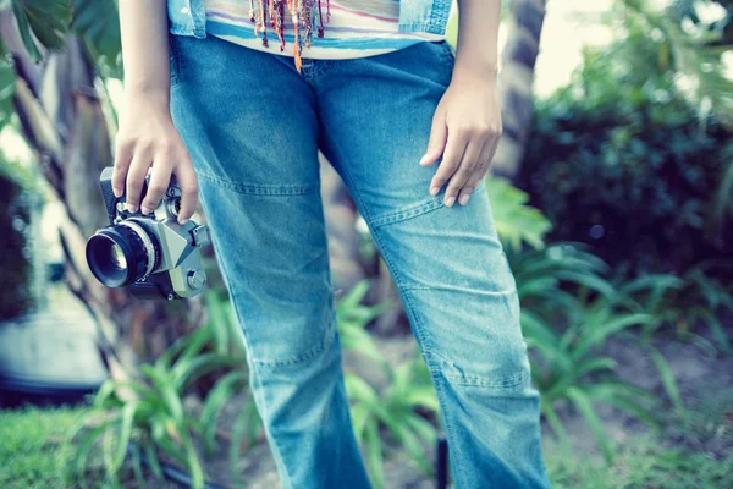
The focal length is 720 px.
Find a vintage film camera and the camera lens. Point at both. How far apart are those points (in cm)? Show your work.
Vintage film camera: at (148, 247), depth ≈ 68.1 cm
Camera lens: at (122, 253), depth ≈ 66.4 cm
Offset across the image ≈ 1.9 cm
Depth offset = 68.1 − 66.4 = 1.7 cm
Distance = √(offset across the image² + depth offset²) = √(1.9² + 1.7²) = 2.5 cm
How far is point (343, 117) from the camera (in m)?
0.74
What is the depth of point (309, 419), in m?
0.83
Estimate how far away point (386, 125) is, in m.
0.73
